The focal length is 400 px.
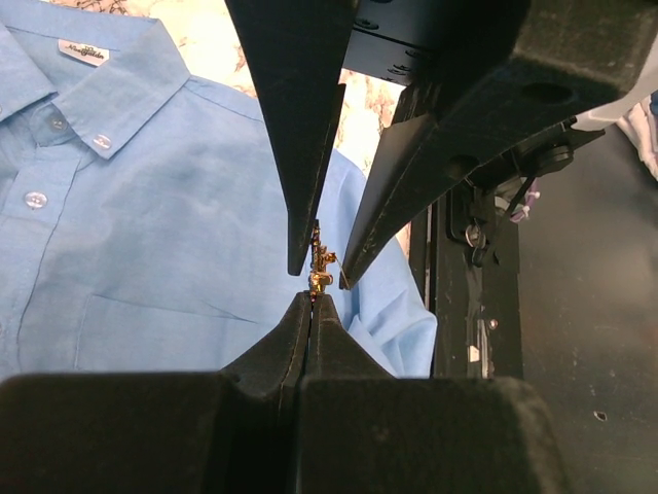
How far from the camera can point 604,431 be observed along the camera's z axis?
47.4 centimetres

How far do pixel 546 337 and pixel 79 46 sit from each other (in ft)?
1.771

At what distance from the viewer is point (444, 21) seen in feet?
0.273

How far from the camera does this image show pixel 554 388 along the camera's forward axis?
454 millimetres

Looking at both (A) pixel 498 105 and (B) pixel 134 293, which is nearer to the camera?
(A) pixel 498 105

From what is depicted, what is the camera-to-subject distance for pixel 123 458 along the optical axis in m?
0.030

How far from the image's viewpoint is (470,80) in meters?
0.074

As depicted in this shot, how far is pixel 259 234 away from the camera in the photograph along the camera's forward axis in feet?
1.071

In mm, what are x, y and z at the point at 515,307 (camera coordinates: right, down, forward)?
(210, 63, 457)

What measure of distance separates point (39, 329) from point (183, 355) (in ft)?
0.275

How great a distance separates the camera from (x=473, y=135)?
0.086 metres

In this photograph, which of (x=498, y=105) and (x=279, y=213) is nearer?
(x=498, y=105)

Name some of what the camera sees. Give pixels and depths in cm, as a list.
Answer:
- brooch (321, 266): 15.2 cm

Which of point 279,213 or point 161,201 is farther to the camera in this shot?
point 279,213

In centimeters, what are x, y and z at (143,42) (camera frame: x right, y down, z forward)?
(-14.7, -16.3, 31.0)

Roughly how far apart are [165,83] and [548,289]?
1.563ft

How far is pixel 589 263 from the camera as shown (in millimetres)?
556

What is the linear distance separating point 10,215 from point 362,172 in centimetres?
26.9
